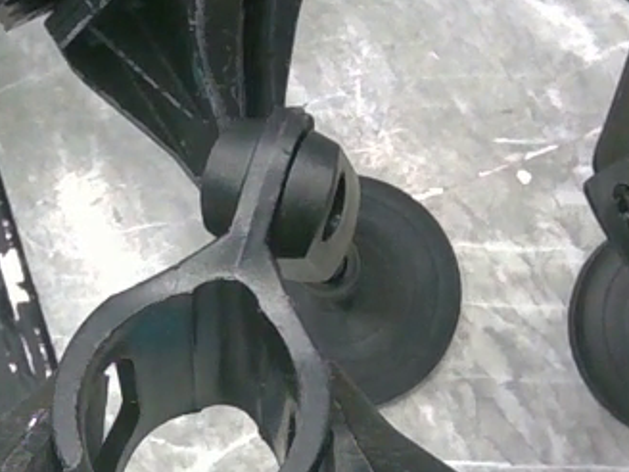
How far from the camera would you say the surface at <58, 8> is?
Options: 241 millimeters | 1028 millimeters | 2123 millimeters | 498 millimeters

241 millimeters

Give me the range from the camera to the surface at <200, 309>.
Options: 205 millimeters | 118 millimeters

118 millimeters

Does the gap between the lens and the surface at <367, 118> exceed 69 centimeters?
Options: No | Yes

No

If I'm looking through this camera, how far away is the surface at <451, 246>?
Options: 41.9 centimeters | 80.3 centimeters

41.9 centimeters

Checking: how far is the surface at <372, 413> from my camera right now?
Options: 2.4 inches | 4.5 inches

4.5 inches

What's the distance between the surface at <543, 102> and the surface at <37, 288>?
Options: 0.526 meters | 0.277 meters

0.277 meters

